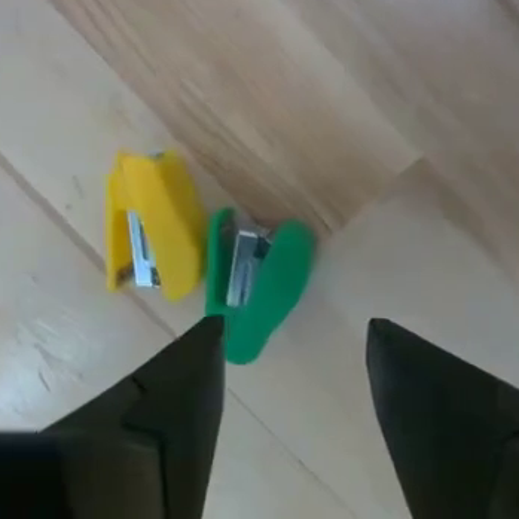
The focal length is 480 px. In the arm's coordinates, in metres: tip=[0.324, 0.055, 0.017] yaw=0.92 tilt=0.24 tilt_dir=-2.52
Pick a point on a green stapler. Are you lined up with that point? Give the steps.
Green stapler: at (259, 290)
Going straight down, the gripper lands at: (313, 293)
Gap right in the image ≈ -0.011 m
Gap up in the image ≈ 0.008 m
Image right, in the arm's axes = (cos(yaw), sin(yaw)) = (cos(0.92), sin(0.92)) = (0.606, 0.796)
Image up, in the arm's axes = (-sin(yaw), cos(yaw)) = (-0.796, 0.606)
Move = gap right * image right + gap up * image up = -0.011 * (0.606, 0.796) + 0.008 * (-0.796, 0.606) = (-0.013, -0.004) m
Target = tip + move = (0.324, 0.055) + (-0.013, -0.004) = (0.311, 0.051) m
Distance to move = sqrt((-0.013)^2 + (-0.004)^2) = 0.014 m
Lined up (within 0.02 m)? 0.014 < 0.02, so yes
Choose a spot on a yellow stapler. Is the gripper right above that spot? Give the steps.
Yellow stapler: at (144, 223)
Going straight down, the gripper lands at: (313, 293)
Gap right in the image ≈ -0.037 m
Gap up in the image ≈ 0.024 m
Image right, in the arm's axes = (cos(yaw), sin(yaw)) = (cos(0.92), sin(0.92)) = (0.606, 0.796)
Image up, in the arm's axes = (-sin(yaw), cos(yaw)) = (-0.796, 0.606)
Move = gap right * image right + gap up * image up = -0.037 * (0.606, 0.796) + 0.024 * (-0.796, 0.606) = (-0.042, -0.015) m
Target = tip + move = (0.324, 0.055) + (-0.042, -0.015) = (0.282, 0.040) m
Distance to move = sqrt((-0.042)^2 + (-0.015)^2) = 0.045 m
Lined up (within 0.02 m)? 0.045 >= 0.02, so no
